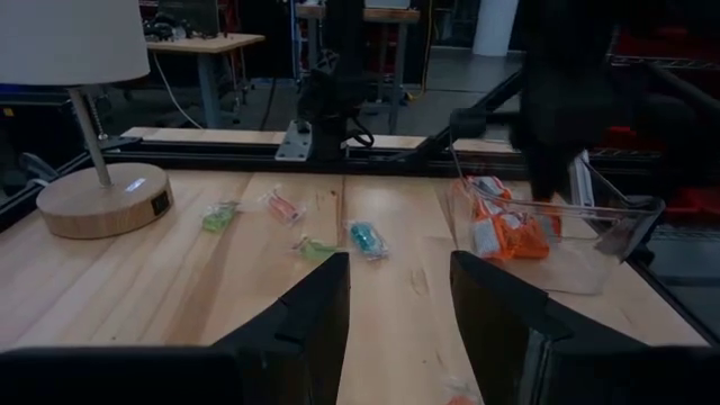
1. Is the surface at (101, 33) in front of the surface at (411, 387), as seen from the camera? Return a boolean.
false
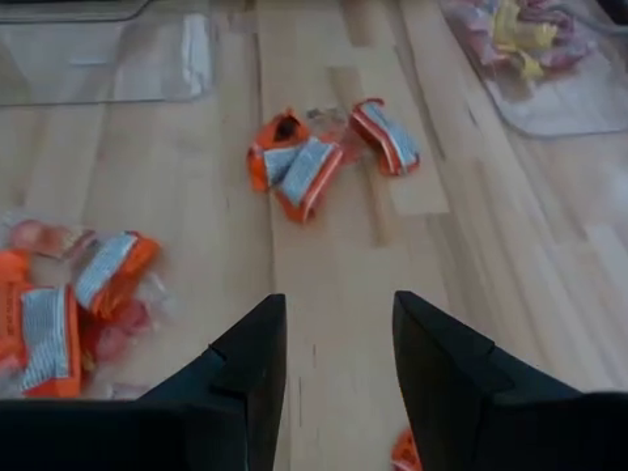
2. Is the surface at (573, 289) in front of the surface at (186, 360), as seen from the camera? Return a boolean.
false
